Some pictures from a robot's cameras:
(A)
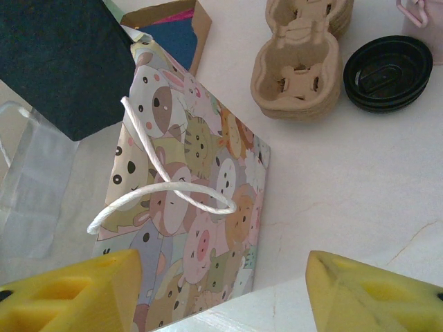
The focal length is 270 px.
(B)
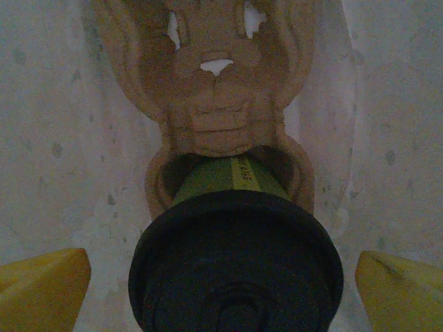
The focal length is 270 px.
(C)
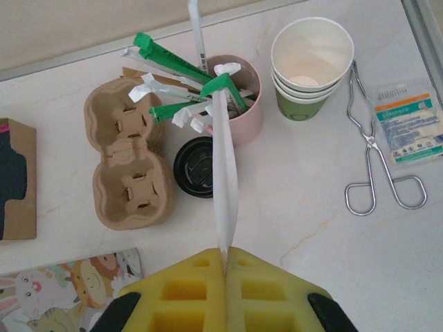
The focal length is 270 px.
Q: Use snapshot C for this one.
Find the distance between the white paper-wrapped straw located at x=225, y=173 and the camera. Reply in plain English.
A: 0.107 metres from the camera.
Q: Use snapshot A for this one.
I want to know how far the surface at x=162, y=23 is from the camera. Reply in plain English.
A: Estimated at 0.584 metres.
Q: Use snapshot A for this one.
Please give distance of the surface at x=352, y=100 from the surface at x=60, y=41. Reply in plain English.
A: About 0.318 metres.
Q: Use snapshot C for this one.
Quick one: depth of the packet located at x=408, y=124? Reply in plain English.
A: Depth: 0.391 metres.
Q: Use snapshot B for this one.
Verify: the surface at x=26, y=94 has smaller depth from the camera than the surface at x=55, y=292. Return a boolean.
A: false
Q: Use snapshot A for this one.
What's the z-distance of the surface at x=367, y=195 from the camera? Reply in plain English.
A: About 0.330 metres from the camera.
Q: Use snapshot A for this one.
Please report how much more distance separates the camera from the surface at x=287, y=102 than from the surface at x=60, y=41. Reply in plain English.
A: 0.146 metres behind.
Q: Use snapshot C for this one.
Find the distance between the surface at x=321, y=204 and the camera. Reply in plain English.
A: The camera is 0.397 metres from the surface at x=321, y=204.
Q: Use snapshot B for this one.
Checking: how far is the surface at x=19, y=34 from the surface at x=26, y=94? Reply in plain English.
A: My estimate is 0.039 metres.
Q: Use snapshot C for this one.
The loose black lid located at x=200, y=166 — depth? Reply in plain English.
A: The camera is 0.413 metres from the loose black lid located at x=200, y=166.
